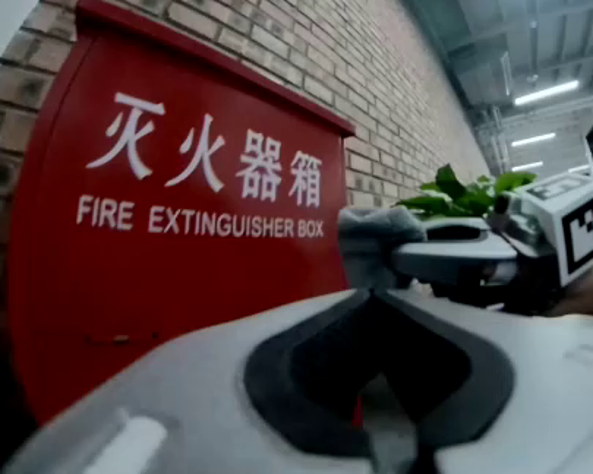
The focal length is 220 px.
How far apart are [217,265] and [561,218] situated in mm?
266

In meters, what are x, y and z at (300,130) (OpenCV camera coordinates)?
(0.001, -0.127, 0.249)

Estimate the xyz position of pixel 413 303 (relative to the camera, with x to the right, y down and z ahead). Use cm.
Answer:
(4.8, 3.1, 8.6)

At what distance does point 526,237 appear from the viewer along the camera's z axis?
112mm

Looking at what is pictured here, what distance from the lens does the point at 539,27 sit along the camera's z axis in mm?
727

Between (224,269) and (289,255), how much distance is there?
69 millimetres

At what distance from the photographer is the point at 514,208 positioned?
134mm

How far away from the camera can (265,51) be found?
421 millimetres

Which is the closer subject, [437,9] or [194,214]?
[194,214]

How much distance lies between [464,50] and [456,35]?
0.260 metres

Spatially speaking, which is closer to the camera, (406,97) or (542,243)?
(542,243)

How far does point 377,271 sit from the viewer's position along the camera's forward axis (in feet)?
0.561

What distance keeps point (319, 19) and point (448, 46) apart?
8.477 ft

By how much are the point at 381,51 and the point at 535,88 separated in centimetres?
351.6

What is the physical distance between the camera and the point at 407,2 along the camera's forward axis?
1.228 meters

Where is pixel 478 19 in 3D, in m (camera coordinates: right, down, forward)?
(1.910, -2.395, 1.120)

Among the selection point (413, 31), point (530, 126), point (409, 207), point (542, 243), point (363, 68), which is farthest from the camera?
point (530, 126)

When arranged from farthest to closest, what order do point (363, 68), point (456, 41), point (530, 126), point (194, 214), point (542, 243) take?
point (530, 126) > point (456, 41) > point (363, 68) > point (194, 214) > point (542, 243)

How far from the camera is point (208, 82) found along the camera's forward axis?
178 mm

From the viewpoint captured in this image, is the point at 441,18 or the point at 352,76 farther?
the point at 441,18

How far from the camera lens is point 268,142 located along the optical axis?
0.729ft

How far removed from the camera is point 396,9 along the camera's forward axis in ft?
3.231

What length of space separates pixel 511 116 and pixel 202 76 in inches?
183.01
